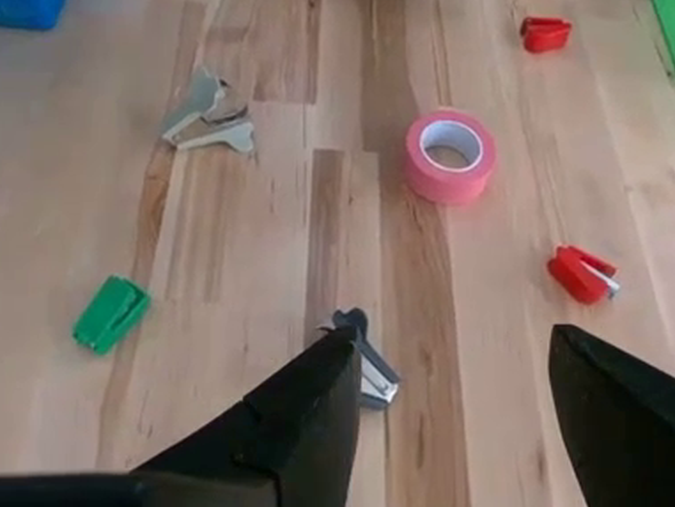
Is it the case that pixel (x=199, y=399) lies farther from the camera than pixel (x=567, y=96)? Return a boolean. False
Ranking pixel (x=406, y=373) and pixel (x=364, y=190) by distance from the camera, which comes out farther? The more distant is pixel (x=364, y=190).
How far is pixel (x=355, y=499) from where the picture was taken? About 11.4 inches.
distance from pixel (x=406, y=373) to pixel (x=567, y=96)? My estimate is 10.4 inches.
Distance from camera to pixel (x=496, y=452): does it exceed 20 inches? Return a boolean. False
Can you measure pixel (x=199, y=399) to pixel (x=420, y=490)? Approximately 4.9 inches.
